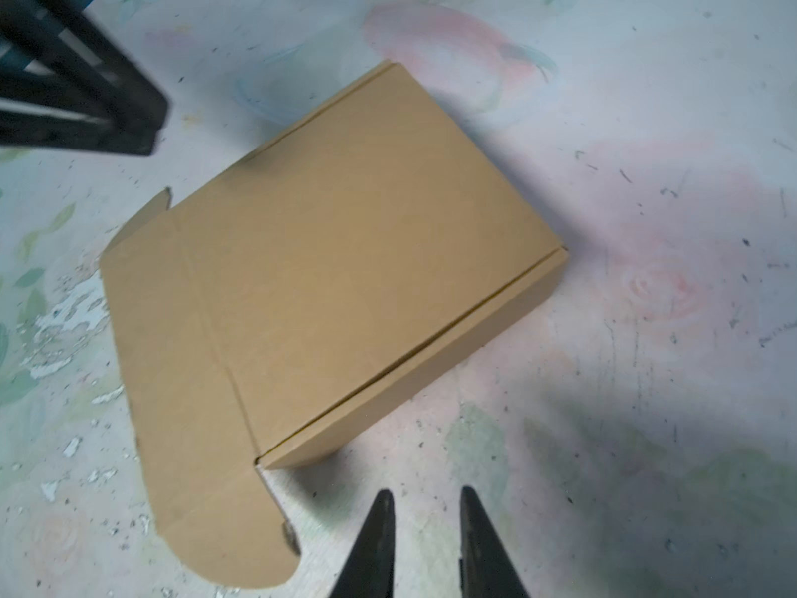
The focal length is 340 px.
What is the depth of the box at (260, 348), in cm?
15.3
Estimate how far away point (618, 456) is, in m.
0.160
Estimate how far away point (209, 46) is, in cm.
33.4
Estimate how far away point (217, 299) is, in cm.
16.6
